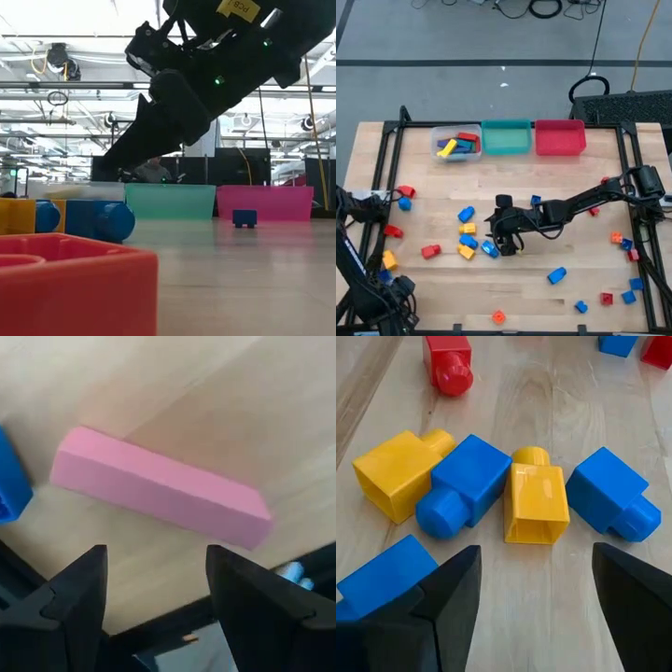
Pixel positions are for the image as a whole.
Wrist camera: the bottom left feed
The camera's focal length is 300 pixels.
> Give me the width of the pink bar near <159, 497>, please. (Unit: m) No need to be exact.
0.02m
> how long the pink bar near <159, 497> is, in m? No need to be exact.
0.08m
